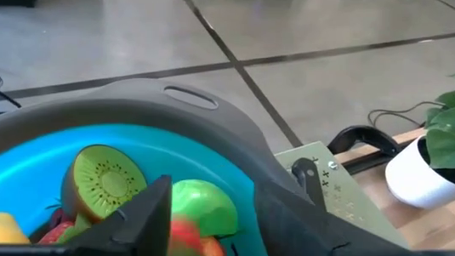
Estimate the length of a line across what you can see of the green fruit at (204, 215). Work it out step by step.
Real size ≈ 2.8 cm
Endpoints: (204, 181), (204, 236)
Size in the image = 236 − 181 = 55 px
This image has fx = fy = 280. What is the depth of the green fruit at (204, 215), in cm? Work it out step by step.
Depth = focal length × real size / size in the image = 280 × 2.8 / 55 = 14.3 cm
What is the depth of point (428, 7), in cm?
352.8
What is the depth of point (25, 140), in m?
0.141
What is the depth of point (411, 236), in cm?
40.0
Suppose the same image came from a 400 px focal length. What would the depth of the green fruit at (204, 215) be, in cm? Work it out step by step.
Depth = focal length × real size / size in the image = 400 × 2.8 / 55 = 20.4 cm
